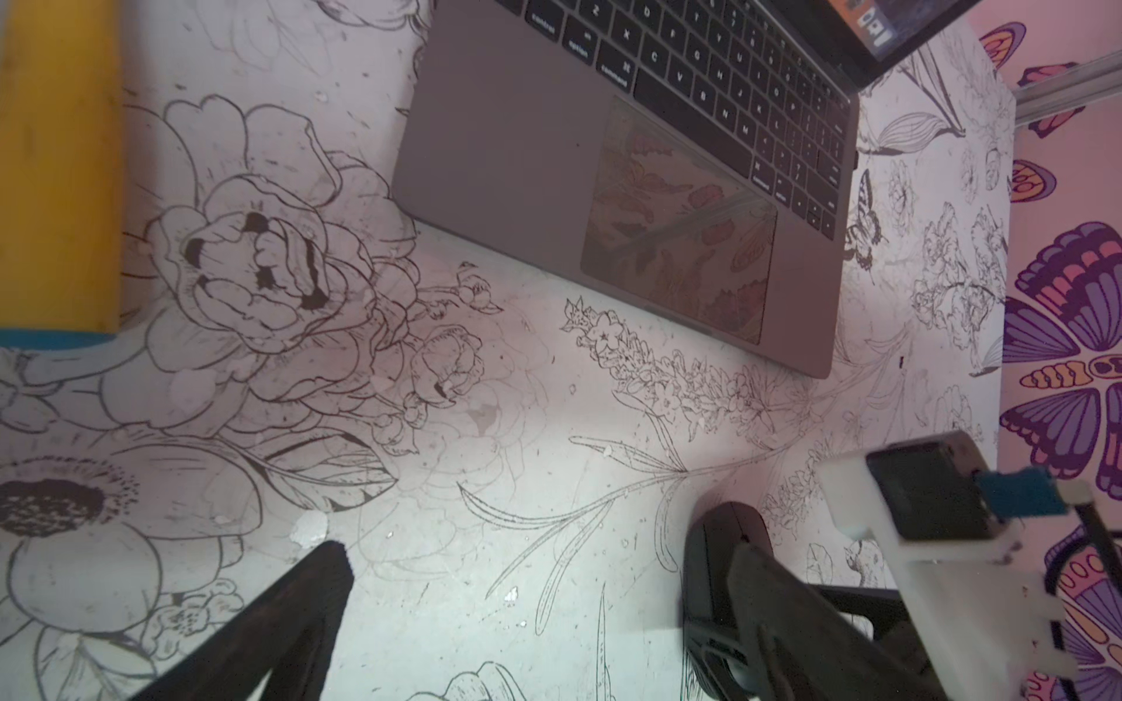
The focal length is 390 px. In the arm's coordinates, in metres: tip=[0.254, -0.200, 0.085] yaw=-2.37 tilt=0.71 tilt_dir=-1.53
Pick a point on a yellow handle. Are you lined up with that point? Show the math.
Yellow handle: pixel (76, 42)
Going straight down, the gripper lands at: (450, 481)
Offset right in the image ≈ -0.103 m
Offset up in the image ≈ 0.124 m
Image right, in the arm's axes = (cos(yaw), sin(yaw)) = (cos(-2.37), sin(-2.37)) = (-0.717, -0.697)
Image up, in the arm's axes = (-sin(yaw), cos(yaw)) = (0.697, -0.717)
Move = offset right × image right + offset up × image up = -0.103 × (-0.717, -0.697) + 0.124 × (0.697, -0.717) = (0.160, -0.017) m
Goal = tip + move = (0.254, -0.200) + (0.160, -0.017) = (0.414, -0.217) m
Distance to move = √(0.160² + (-0.017)²) = 0.161 m
Lined up (within 0.02 m)? 0.161 ≥ 0.02, so no
